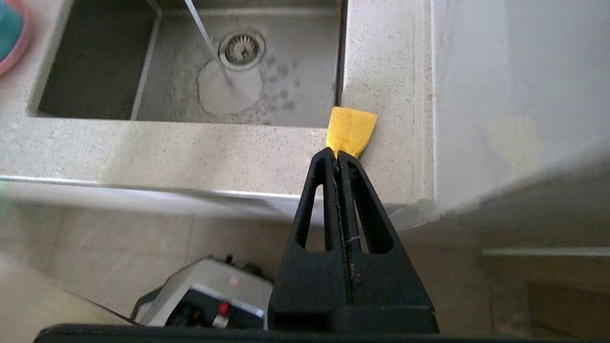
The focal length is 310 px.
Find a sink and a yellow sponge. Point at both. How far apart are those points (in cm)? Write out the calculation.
Sink: pixel (96, 62), depth ≈ 62.8 cm
Yellow sponge: pixel (350, 131), depth ≈ 42.2 cm
Offset across the image ≈ 52.6 cm
Depth offset = 62.8 - 42.2 = 20.6 cm
Total distance = √(offset across the image² + depth offset²) = √(52.6² + 20.6²) = 56.5 cm
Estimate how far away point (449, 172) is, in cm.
34.4
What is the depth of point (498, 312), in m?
1.196
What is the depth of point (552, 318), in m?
1.005
